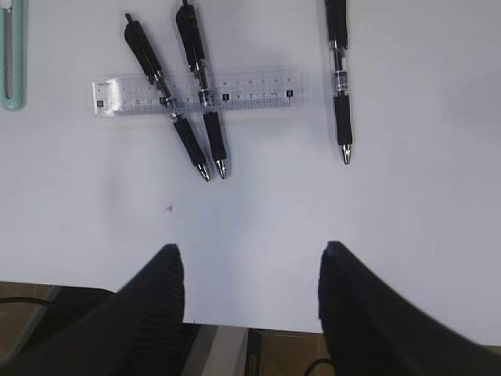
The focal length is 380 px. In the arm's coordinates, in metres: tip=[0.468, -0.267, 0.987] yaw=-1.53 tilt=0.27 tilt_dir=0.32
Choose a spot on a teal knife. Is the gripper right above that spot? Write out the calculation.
Teal knife: at (12, 54)
Where the gripper would land: (262, 164)
Gap right in the image ≈ -0.204 m
Gap up in the image ≈ 0.088 m
Image right, in the arm's axes = (cos(yaw), sin(yaw)) = (cos(-1.53), sin(-1.53)) = (0.041, -0.999)
Image up, in the arm's axes = (-sin(yaw), cos(yaw)) = (0.999, 0.041)
Move = gap right × image right + gap up × image up = -0.204 × (0.041, -0.999) + 0.088 × (0.999, 0.041) = (0.080, 0.207) m
New position = tip + move = (0.468, -0.267) + (0.080, 0.207) = (0.548, -0.060) m
Length of the move = √(0.080² + 0.207²) = 0.222 m
Lined up (within 0.02 m)? 0.222 ≥ 0.02, so no
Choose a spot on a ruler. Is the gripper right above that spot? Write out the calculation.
Ruler: at (250, 90)
Where the gripper would land: (262, 164)
Gap right in the image ≈ -0.009 m
Gap up in the image ≈ 0.059 m
Image right, in the arm's axes = (cos(yaw), sin(yaw)) = (cos(-1.53), sin(-1.53)) = (0.041, -0.999)
Image up, in the arm's axes = (-sin(yaw), cos(yaw)) = (0.999, 0.041)
Move = gap right × image right + gap up × image up = -0.009 × (0.041, -0.999) + 0.059 × (0.999, 0.041) = (0.059, 0.011) m
New position = tip + move = (0.468, -0.267) + (0.059, 0.011) = (0.527, -0.256) m
Length of the move = √(0.059² + 0.011²) = 0.060 m
Lined up (within 0.02 m)? 0.060 ≥ 0.02, so no
